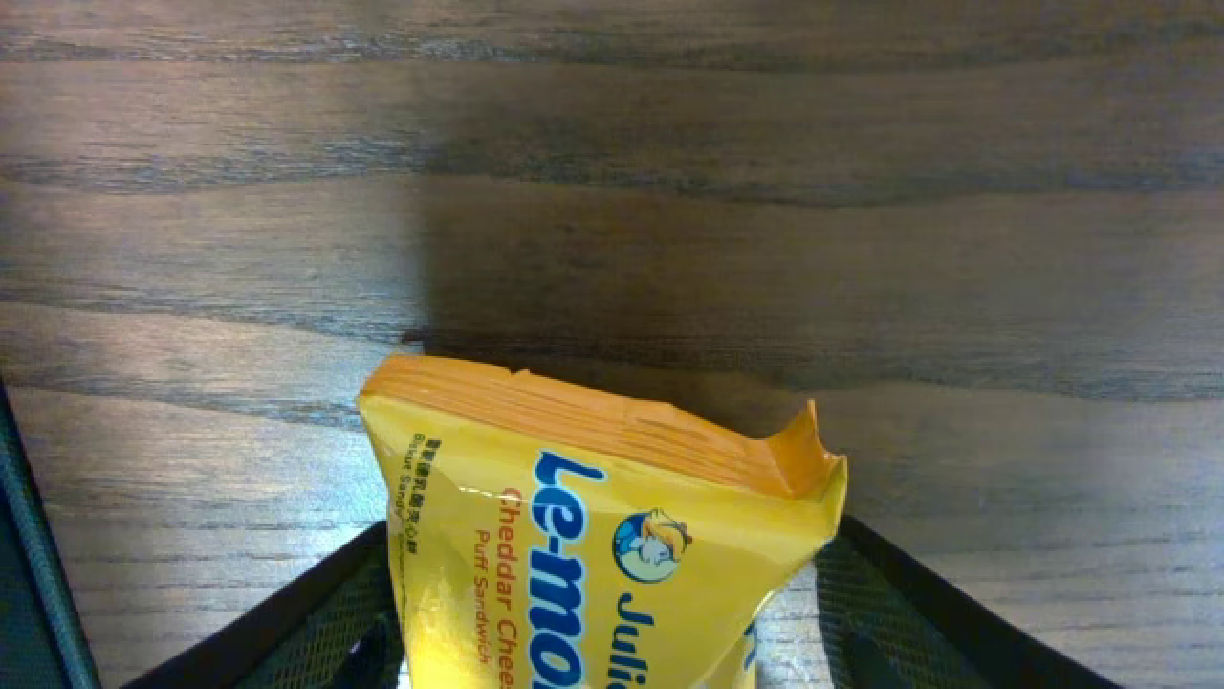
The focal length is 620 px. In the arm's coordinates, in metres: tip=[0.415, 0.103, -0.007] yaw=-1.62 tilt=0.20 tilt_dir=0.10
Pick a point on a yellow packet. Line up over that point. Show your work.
Yellow packet: at (605, 527)
Going straight down, the gripper lands at: (604, 569)
Error right in the picture ≈ 0.001 m
Error up in the picture ≈ 0.019 m
Picture right, in the arm's axes = (cos(yaw), sin(yaw)) = (cos(-1.62), sin(-1.62)) = (-0.049, -0.999)
Picture up, in the arm's axes = (-sin(yaw), cos(yaw)) = (0.999, -0.049)
Move = error right × picture right + error up × picture up = 0.001 × (-0.049, -0.999) + 0.019 × (0.999, -0.049) = (0.019, -0.002) m
Target = tip + move = (0.415, 0.103) + (0.019, -0.002) = (0.434, 0.101) m
Length of the move = √(0.019² + (-0.002)²) = 0.019 m
Lined up already (within 0.02 m)? 0.019 < 0.02, so yes
